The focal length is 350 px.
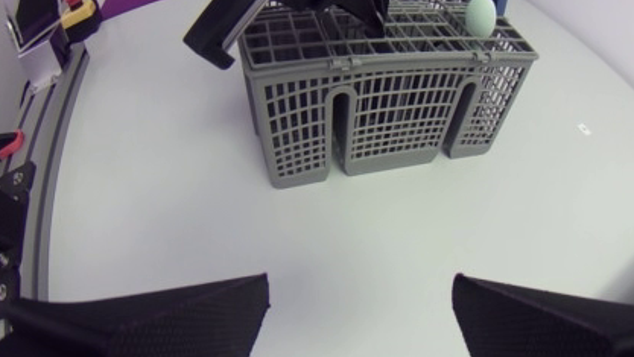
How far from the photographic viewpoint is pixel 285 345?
211 mm

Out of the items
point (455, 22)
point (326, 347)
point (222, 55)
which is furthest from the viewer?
point (455, 22)

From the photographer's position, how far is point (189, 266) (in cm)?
24.8

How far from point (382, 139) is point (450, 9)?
12.7 cm

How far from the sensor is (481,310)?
0.08 meters

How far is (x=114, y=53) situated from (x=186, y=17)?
0.443 feet

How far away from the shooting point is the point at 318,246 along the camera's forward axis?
0.26 meters

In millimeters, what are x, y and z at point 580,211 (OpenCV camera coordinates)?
(255, 31, 266)

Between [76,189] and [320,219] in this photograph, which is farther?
[76,189]

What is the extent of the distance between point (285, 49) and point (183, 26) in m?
0.39

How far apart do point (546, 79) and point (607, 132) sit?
118mm

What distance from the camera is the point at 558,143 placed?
0.32 m

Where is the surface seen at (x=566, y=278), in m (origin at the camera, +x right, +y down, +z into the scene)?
(0.207, 0.084, 0.226)

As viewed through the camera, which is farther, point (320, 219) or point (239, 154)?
point (239, 154)

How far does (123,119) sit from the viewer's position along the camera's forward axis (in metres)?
0.36

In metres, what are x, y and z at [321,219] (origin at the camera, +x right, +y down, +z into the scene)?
(0.003, 0.032, 0.271)

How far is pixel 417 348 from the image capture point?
205mm

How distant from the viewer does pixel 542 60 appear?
43.6cm

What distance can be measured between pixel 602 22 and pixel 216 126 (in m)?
0.70

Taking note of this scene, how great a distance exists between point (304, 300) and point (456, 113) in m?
0.19

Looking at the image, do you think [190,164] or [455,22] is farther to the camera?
[190,164]

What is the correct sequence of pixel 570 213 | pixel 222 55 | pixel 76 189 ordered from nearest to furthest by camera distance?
pixel 222 55 → pixel 570 213 → pixel 76 189

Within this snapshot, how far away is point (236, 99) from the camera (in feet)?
1.20
